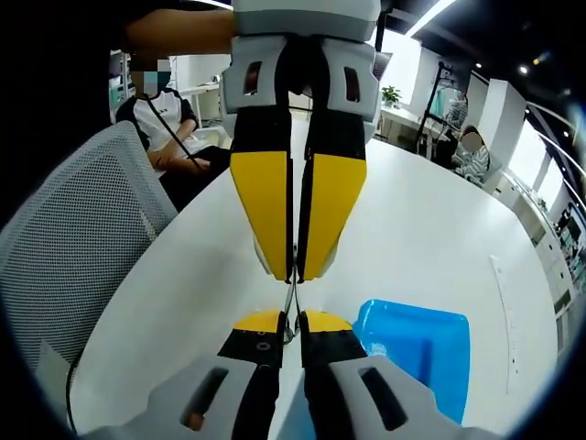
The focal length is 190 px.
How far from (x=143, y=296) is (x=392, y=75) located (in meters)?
4.328

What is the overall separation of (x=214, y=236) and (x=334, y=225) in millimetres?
192

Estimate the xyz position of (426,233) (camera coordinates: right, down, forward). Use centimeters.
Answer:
(22.2, 1.5, 27.2)

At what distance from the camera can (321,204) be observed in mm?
67

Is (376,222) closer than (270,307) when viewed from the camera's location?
No

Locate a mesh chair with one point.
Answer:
(83,248)

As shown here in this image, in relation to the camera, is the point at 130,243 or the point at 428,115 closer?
the point at 130,243

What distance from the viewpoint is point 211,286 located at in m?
0.177

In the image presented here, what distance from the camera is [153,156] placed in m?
0.630

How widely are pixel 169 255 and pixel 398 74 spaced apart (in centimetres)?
432.7

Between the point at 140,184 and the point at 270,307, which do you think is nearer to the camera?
the point at 270,307

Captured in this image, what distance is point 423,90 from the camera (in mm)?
2462

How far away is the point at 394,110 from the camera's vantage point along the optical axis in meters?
1.981

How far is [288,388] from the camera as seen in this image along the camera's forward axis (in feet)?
0.384

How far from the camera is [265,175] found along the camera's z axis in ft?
0.212

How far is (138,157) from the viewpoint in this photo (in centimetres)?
18.0

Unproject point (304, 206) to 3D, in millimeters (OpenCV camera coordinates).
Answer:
(4, -6, 70)

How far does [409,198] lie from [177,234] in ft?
1.344
